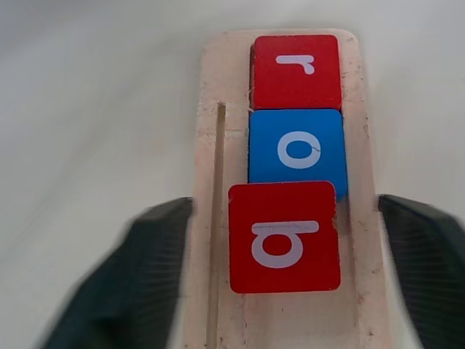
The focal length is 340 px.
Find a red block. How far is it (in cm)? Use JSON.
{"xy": [284, 235], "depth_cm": 9.6}
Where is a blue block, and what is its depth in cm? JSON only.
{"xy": [296, 144], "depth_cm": 11.0}
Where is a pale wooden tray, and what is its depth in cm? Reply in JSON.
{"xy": [301, 339], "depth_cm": 10.0}
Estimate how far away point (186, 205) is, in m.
0.103
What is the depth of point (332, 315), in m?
0.101
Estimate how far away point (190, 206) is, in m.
0.106
